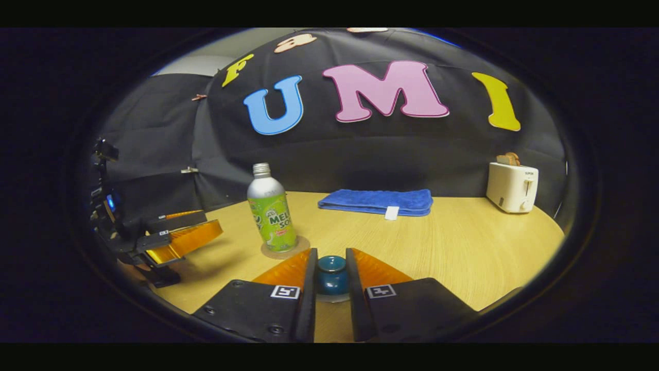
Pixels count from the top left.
range to the teacup lid at 331,276 = 11 centimeters.
proximity winner point 422,104 vs point 216,120 = Point 422,104.
far object point 414,192 vs point 432,147 = Point 414,192.
3D distance between point 298,186 and the teacup lid at 331,276 = 66 centimeters.
point 269,279 depth estimate = 8 centimeters.
